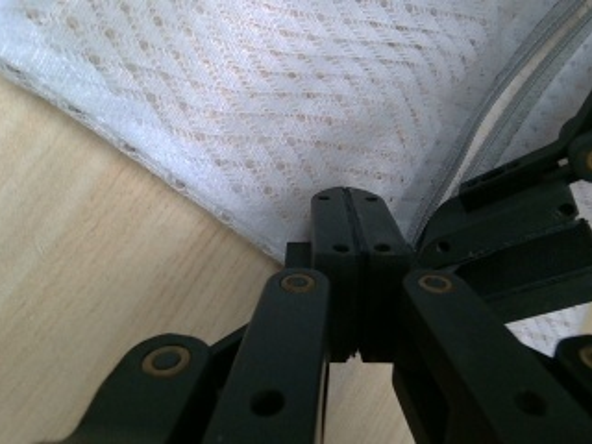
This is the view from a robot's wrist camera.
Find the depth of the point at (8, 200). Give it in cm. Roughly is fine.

9 cm

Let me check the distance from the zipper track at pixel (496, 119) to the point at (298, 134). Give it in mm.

68 mm

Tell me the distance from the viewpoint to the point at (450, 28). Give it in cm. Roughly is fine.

12 cm

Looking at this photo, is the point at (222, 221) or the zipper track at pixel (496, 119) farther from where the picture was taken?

The zipper track at pixel (496, 119)

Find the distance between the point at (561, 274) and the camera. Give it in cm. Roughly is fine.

8 cm

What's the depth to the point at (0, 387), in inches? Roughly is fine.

3 in

